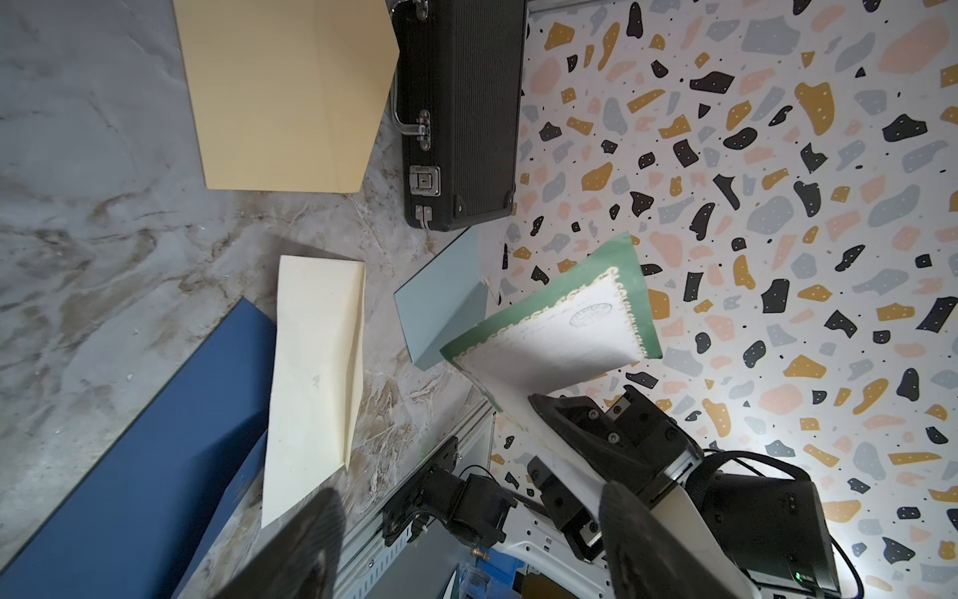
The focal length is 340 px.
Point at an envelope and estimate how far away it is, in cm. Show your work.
Pixel: (317, 365)
Edge pixels: (309, 492), (326, 258)
Span in the image = sqrt((326 - 309)^2 + (492 - 258)^2) = 235 px
Physical span: about 22.0 cm
Depth = focal length * physical span / span in the image = 340 * 22.0 / 235 = 31.8 cm
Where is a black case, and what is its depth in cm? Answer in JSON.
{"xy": [460, 51], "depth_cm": 32.8}
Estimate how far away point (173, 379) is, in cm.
22.4
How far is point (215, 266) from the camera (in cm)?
23.4
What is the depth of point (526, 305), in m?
0.152
